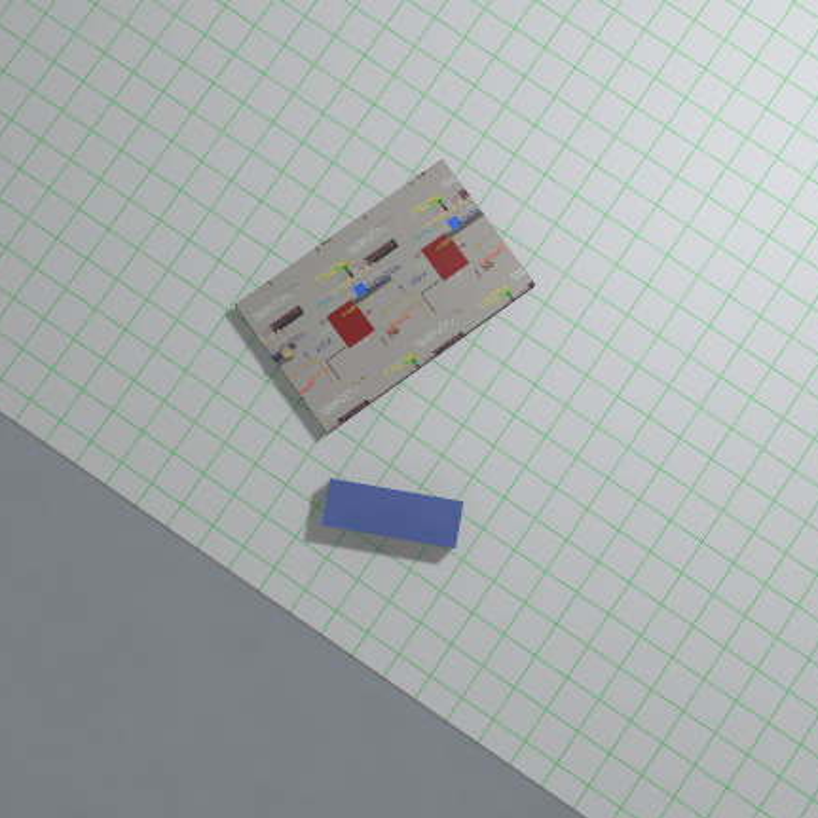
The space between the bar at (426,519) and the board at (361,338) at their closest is 2.6 centimeters.
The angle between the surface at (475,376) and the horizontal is 0 degrees.
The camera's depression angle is 83 degrees.
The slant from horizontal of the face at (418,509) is 0 degrees.
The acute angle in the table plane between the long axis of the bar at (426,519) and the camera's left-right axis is 10 degrees.
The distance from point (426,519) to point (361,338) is 10.8 centimeters.
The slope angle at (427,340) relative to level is 0 degrees.
